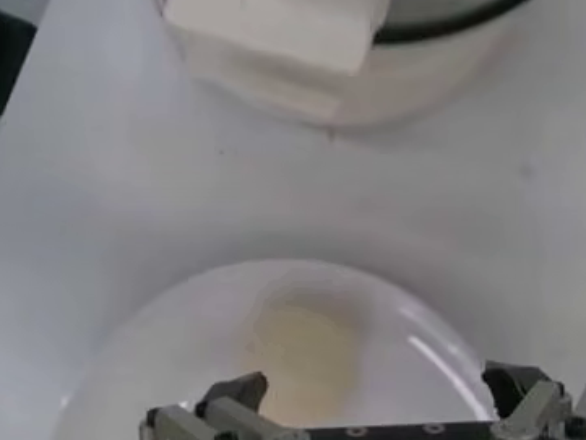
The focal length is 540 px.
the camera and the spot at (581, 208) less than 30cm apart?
nope
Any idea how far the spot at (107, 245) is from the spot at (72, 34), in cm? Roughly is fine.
My estimate is 16cm.
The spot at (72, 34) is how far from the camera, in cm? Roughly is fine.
Around 42cm.
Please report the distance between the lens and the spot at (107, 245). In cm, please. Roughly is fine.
Approximately 39cm.
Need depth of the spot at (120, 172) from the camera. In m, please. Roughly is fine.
The depth is 0.40m.
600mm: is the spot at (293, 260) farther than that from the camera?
nope
